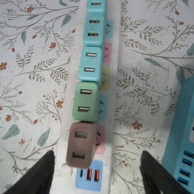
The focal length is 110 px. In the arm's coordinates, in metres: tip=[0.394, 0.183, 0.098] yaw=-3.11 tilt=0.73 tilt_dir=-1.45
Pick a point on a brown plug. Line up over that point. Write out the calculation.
Brown plug: pixel (81, 145)
Where the gripper would land: (99, 145)
Offset right in the image ≈ -0.016 m
Offset up in the image ≈ 0.007 m
Image right, in the arm's axes = (cos(yaw), sin(yaw)) = (cos(-3.11), sin(-3.11)) = (-1.000, -0.032)
Image up, in the arm's axes = (-sin(yaw), cos(yaw)) = (0.032, -1.000)
Move = offset right × image right + offset up × image up = -0.016 × (-1.000, -0.032) + 0.007 × (0.032, -1.000) = (0.016, -0.006) m
Goal = tip + move = (0.394, 0.183) + (0.016, -0.006) = (0.410, 0.177) m
Distance to move = √(0.016² + (-0.006)²) = 0.017 m
Lined up before moving (within 0.02 m)? 0.017 < 0.02, so yes
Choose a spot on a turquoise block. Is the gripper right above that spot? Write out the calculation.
Turquoise block: pixel (180, 126)
Where the gripper would land: (99, 145)
Offset right in the image ≈ 0.116 m
Offset up in the image ≈ 0.022 m
Image right, in the arm's axes = (cos(yaw), sin(yaw)) = (cos(-3.11), sin(-3.11)) = (-1.000, -0.032)
Image up, in the arm's axes = (-sin(yaw), cos(yaw)) = (0.032, -1.000)
Move = offset right × image right + offset up × image up = 0.116 × (-1.000, -0.032) + 0.022 × (0.032, -1.000) = (-0.115, -0.026) m
Goal = tip + move = (0.394, 0.183) + (-0.115, -0.026) = (0.279, 0.157) m
Distance to move = √((-0.115)² + (-0.026)²) = 0.118 m
Lined up (within 0.02 m)? 0.118 ≥ 0.02, so no
